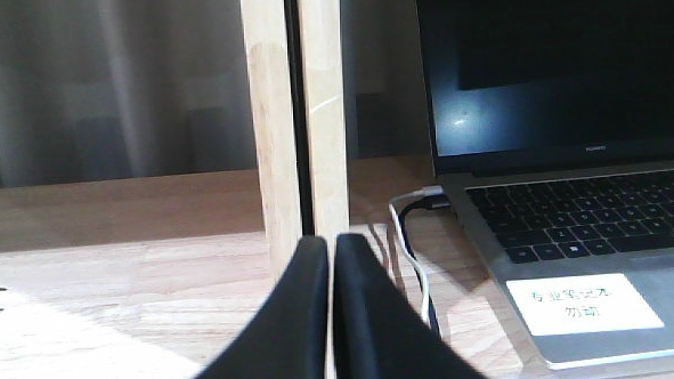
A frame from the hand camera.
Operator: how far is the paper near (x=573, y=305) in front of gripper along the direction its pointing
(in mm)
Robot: I'd say 177 mm.
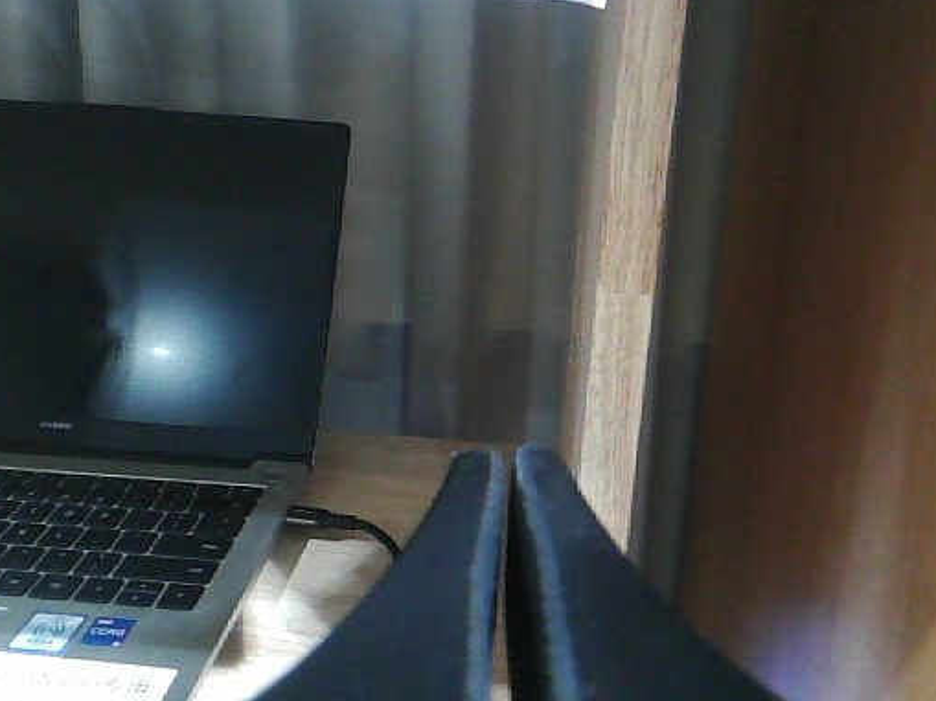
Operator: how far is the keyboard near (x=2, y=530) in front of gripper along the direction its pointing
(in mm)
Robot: I'd say 281 mm.
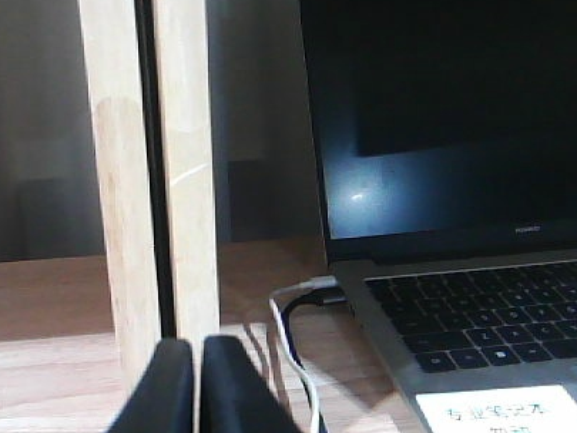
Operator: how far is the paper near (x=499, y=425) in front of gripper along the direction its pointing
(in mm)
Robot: I'd say 177 mm.
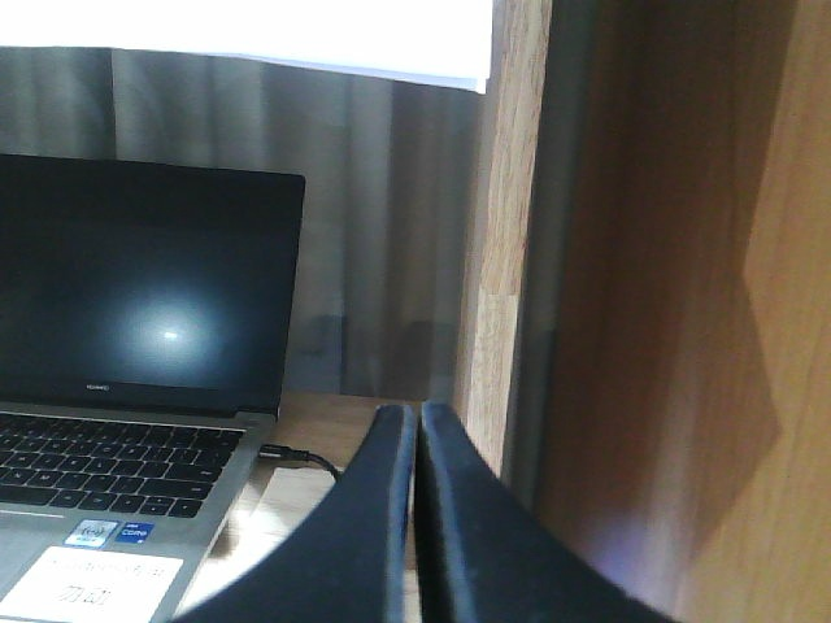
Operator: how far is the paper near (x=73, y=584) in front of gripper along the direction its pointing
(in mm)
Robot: I'd say 167 mm.
